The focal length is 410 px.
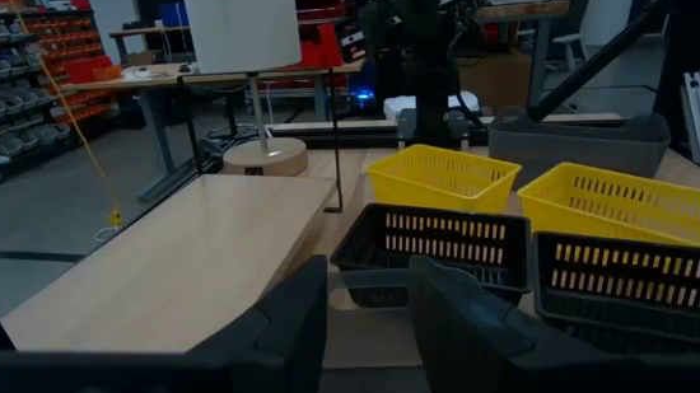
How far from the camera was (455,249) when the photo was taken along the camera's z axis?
417 mm

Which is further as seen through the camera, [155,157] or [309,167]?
[155,157]

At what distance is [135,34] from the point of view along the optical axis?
4323 millimetres

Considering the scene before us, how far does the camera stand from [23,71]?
11.807 ft

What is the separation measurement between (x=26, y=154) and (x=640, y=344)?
14.712ft

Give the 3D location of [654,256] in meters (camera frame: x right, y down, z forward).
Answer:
(0.247, 0.049, 0.338)

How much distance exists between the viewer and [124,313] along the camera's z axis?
12.29 inches

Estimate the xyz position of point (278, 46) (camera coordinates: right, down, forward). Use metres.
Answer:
(-0.106, -0.220, 0.604)

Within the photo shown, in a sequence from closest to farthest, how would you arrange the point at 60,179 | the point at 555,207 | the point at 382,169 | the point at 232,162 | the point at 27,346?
the point at 27,346 < the point at 555,207 < the point at 382,169 < the point at 232,162 < the point at 60,179

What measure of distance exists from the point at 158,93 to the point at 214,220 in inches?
120.45

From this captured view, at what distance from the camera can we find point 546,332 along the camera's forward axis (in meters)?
0.066

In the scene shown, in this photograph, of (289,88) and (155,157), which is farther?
(289,88)

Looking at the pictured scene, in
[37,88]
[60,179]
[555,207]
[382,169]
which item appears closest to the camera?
[555,207]

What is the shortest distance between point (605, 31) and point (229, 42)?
433.7 cm

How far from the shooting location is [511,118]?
2.134 ft

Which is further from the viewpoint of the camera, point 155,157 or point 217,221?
point 155,157

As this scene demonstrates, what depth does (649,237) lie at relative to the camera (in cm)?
36.3

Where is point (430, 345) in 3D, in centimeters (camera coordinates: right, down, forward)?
(1.8, 3.3, 9.0)

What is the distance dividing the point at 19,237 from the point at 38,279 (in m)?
0.619

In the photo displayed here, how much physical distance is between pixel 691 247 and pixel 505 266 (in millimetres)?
141

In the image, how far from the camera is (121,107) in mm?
4549

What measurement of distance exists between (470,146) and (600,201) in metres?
0.288

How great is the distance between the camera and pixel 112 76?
2.934 m
